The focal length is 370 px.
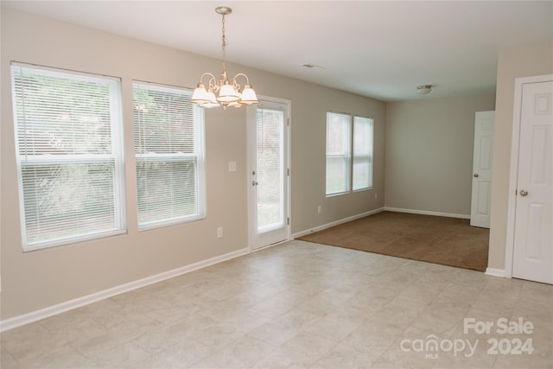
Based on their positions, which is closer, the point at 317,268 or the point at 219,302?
the point at 219,302

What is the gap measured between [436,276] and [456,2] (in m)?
2.67

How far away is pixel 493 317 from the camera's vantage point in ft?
9.66

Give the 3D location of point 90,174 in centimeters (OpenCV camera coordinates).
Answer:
(-165, -8, 325)

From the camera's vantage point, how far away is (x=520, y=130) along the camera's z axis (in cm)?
370

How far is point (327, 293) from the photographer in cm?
346

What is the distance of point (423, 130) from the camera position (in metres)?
7.65

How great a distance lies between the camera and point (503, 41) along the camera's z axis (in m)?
3.56

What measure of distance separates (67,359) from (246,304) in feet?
4.52

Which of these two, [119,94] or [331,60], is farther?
[331,60]

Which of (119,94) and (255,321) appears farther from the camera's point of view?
(119,94)

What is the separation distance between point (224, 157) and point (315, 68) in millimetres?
1685

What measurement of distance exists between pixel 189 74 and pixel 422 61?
2.73 m

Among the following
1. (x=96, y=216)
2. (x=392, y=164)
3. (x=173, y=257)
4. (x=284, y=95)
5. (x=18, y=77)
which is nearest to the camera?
(x=18, y=77)

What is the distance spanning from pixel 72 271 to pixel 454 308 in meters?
3.28

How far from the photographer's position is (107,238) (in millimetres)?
3361

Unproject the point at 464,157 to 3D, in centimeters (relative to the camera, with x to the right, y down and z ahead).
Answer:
(372, -53, 725)

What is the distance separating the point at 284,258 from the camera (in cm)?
456

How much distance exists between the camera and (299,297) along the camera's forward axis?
11.0ft

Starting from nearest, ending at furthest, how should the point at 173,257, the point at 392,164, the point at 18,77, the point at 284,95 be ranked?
1. the point at 18,77
2. the point at 173,257
3. the point at 284,95
4. the point at 392,164

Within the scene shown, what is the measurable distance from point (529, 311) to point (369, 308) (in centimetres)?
131

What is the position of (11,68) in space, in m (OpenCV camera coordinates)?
(-1.99, -0.87, 2.75)

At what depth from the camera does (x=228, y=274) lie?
398 cm
